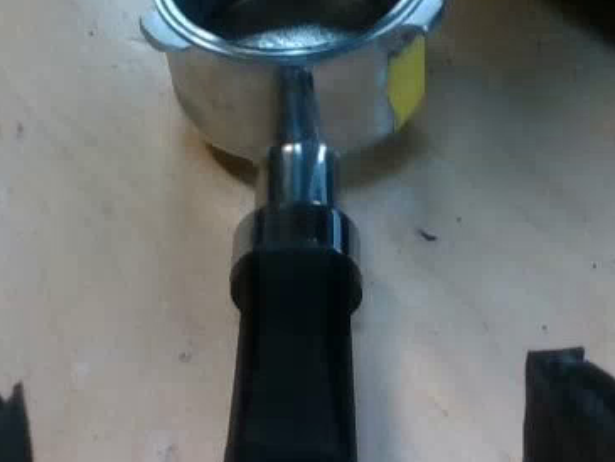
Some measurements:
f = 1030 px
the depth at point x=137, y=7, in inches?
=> Estimated at 10.5 in.
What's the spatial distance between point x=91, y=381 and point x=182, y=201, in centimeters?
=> Close to 4.8 cm.
